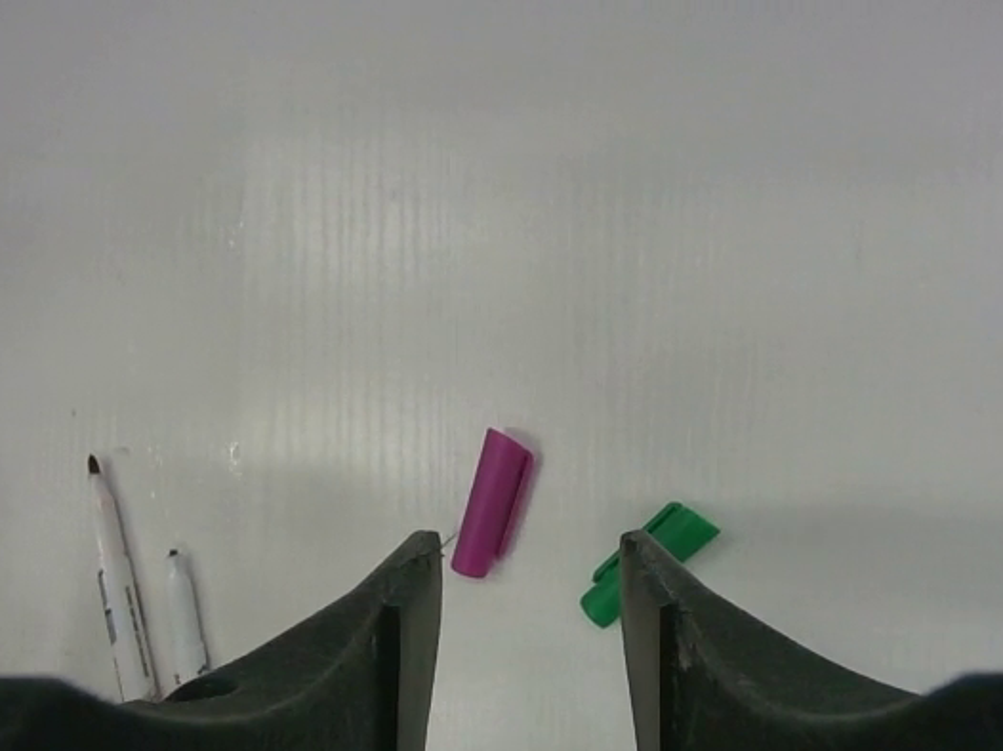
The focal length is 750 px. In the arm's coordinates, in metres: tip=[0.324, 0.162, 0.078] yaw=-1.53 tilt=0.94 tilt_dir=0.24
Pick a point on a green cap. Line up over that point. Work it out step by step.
Green cap: pixel (677, 525)
Spot straight below the gripper: (592, 528)
Offset right in the picture ≈ 0.025 m
Offset up in the picture ≈ 0.002 m
Picture right, in the arm's axes = (cos(yaw), sin(yaw)) = (cos(-1.53), sin(-1.53)) = (0.041, -0.999)
Picture up, in the arm's axes = (-sin(yaw), cos(yaw)) = (0.999, 0.041)
Move = offset right × picture right + offset up × picture up = 0.025 × (0.041, -0.999) + 0.002 × (0.999, 0.041) = (0.003, -0.025) m
Goal = tip + move = (0.324, 0.162) + (0.003, -0.025) = (0.327, 0.137) m
Distance to move = √(0.003² + (-0.025)²) = 0.025 m
Lined up before the move (within 0.02 m)? 0.025 ≥ 0.02, so no
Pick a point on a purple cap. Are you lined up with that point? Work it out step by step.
Purple cap: pixel (504, 471)
Spot straight below the gripper: (592, 528)
Offset right in the picture ≈ -0.022 m
Offset up in the picture ≈ 0.016 m
Picture right, in the arm's axes = (cos(yaw), sin(yaw)) = (cos(-1.53), sin(-1.53)) = (0.041, -0.999)
Picture up, in the arm's axes = (-sin(yaw), cos(yaw)) = (0.999, 0.041)
Move = offset right × picture right + offset up × picture up = -0.022 × (0.041, -0.999) + 0.016 × (0.999, 0.041) = (0.015, 0.023) m
Goal = tip + move = (0.324, 0.162) + (0.015, 0.023) = (0.339, 0.185) m
Distance to move = √(0.015² + 0.023²) = 0.027 m
Lined up (within 0.02 m)? 0.027 ≥ 0.02, so no
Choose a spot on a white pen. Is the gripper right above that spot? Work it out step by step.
White pen: pixel (117, 586)
Spot straight below the gripper: (592, 528)
Offset right in the picture ≈ -0.156 m
Offset up in the picture ≈ -0.020 m
Picture right, in the arm's axes = (cos(yaw), sin(yaw)) = (cos(-1.53), sin(-1.53)) = (0.041, -0.999)
Picture up, in the arm's axes = (-sin(yaw), cos(yaw)) = (0.999, 0.041)
Move = offset right × picture right + offset up × picture up = -0.156 × (0.041, -0.999) + (-0.020) × (0.999, 0.041) = (-0.026, 0.155) m
Goal = tip + move = (0.324, 0.162) + (-0.026, 0.155) = (0.298, 0.317) m
Distance to move = √((-0.026)² + 0.155²) = 0.157 m
Lined up (within 0.02 m)? 0.157 ≥ 0.02, so no
